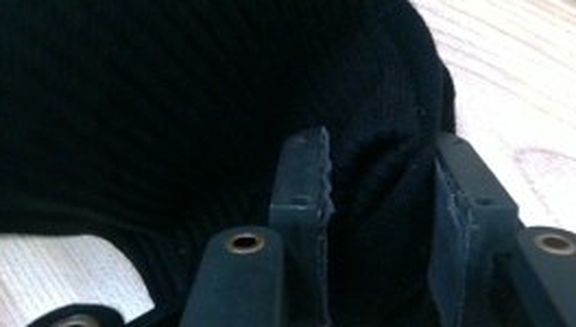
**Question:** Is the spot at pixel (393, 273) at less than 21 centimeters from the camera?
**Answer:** Yes

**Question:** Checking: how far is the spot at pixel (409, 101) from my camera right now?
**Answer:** 8.8 centimeters

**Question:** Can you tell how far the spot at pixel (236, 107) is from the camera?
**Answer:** 9.3 centimeters

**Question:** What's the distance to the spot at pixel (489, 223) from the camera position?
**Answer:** 6.6 centimeters

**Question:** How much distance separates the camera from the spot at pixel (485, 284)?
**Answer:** 6.9 centimeters

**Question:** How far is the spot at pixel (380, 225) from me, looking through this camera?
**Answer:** 8.5 centimeters

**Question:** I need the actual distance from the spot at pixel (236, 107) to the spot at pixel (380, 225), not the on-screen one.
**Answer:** 3.6 centimeters

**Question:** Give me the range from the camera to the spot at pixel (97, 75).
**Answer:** 7.8 centimeters

